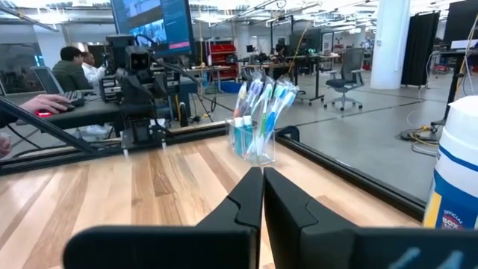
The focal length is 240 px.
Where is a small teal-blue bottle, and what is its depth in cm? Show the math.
Pixel: (237, 119)
Opposite edges: (238, 117), (238, 155)
Apparent span = 155 - 117 = 38 px
Physical span: about 9.9 cm
Distance = focal length * physical span / apparent span = 240 * 9.9 / 38 = 62.5 cm
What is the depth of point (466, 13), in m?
2.816
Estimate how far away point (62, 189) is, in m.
0.516
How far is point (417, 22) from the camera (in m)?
4.671
